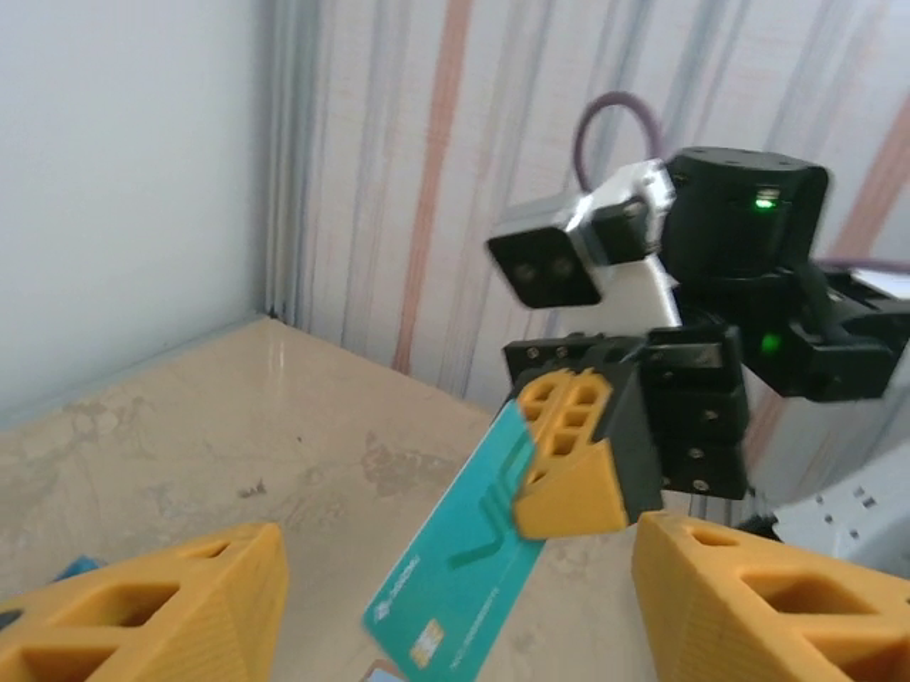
With depth held fixed, what translation aligns the gripper with the teal credit card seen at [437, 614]? Reply in plain English.
=> Relative to where the gripper currently aims, the teal credit card lies 0.5cm left and 6.9cm down.
Measured only along the gripper's pointing direction, how far away from the fingertips is the teal credit card? Reply in plain English.
=> Along where the gripper points, the separation between its tips and the teal credit card is 3.8cm.
